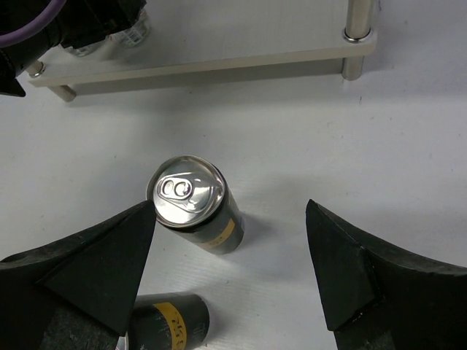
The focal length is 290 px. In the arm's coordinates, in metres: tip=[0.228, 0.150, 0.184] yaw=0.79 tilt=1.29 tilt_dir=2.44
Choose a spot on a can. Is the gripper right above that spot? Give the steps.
Can: at (195, 204)
Where the gripper would land: (283, 253)
Offset right in the image ≈ -0.036 m
Offset up in the image ≈ 0.015 m
Image right, in the arm's axes = (cos(yaw), sin(yaw)) = (cos(0.79), sin(0.79)) = (0.704, 0.710)
Image up, in the arm's axes = (-sin(yaw), cos(yaw)) = (-0.710, 0.704)
Move = offset right × image right + offset up × image up = -0.036 × (0.704, 0.710) + 0.015 × (-0.710, 0.704) = (-0.036, -0.015) m
Target = tip + move = (0.228, 0.150) + (-0.036, -0.015) = (0.192, 0.135) m
Distance to move = √((-0.036)² + (-0.015)²) = 0.039 m
Lined up (within 0.02 m)? 0.039 ≥ 0.02, so no
